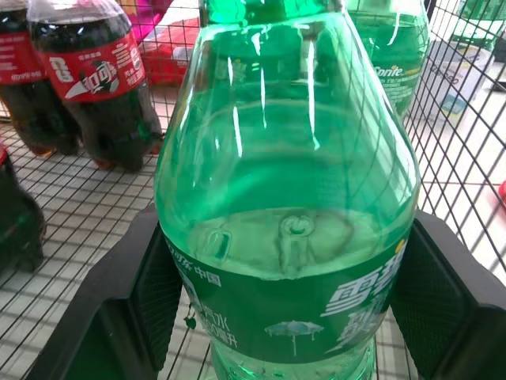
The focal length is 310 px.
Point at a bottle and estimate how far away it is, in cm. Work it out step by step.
Location: (83, 39)
Opposite edges: (58, 93), (143, 68)
Size in the image = sqrt((143 - 58)^2 + (93 - 68)^2) = 89 px
Physical size: about 6.5 cm
Distance from the camera = focal length * physical size / size in the image = 310 * 6.5 / 89 = 22.6 cm
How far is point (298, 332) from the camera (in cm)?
6.3
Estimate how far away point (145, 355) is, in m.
0.065
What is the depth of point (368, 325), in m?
0.070
